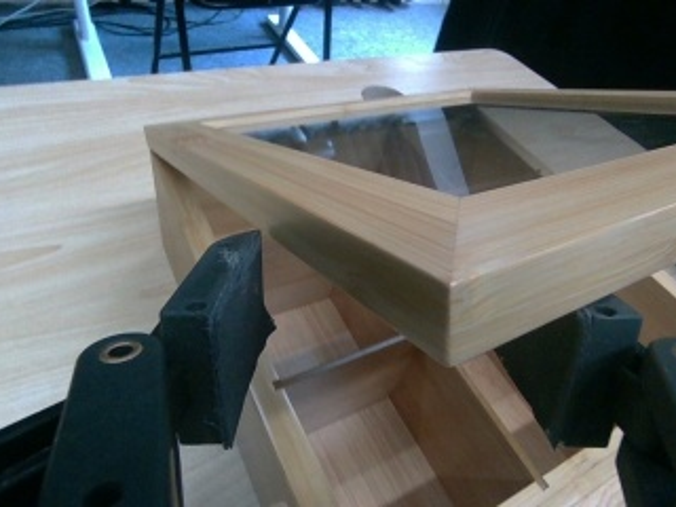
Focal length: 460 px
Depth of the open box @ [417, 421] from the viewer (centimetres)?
22.3 centimetres
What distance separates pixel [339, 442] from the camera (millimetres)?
224 millimetres
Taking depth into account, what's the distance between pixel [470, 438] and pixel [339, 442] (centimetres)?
6.6 centimetres
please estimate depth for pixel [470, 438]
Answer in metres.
0.189 metres
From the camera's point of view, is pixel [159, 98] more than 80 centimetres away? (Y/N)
N
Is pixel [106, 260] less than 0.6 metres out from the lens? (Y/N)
Y
